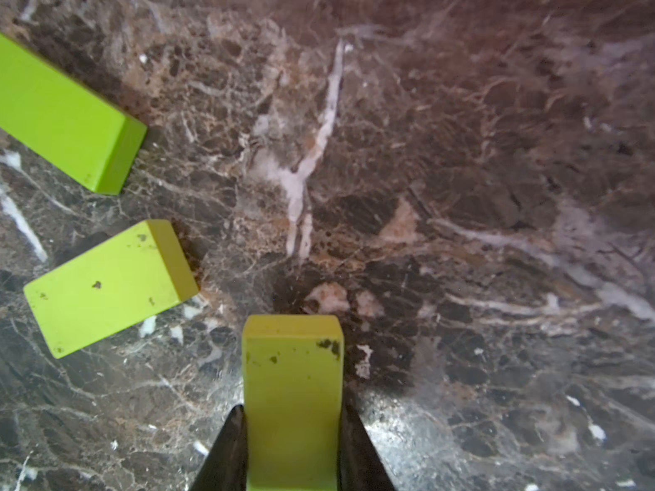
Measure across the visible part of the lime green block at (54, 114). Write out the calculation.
Actual span: about 2.9 cm
Edges: (32, 149), (76, 82)
Span in pixels = sqrt((76 - 32)^2 + (149 - 82)^2) = 80 px
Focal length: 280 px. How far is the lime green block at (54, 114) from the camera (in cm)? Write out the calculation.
Depth = focal length * actual span / span in pixels = 280 * 2.9 / 80 = 10.2 cm
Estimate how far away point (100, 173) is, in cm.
10.1
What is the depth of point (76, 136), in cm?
10.0
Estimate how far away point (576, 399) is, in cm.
9.6
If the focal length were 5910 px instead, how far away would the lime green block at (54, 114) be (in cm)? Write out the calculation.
Depth = focal length * actual span / span in pixels = 5910 * 2.9 / 80 = 214.2 cm
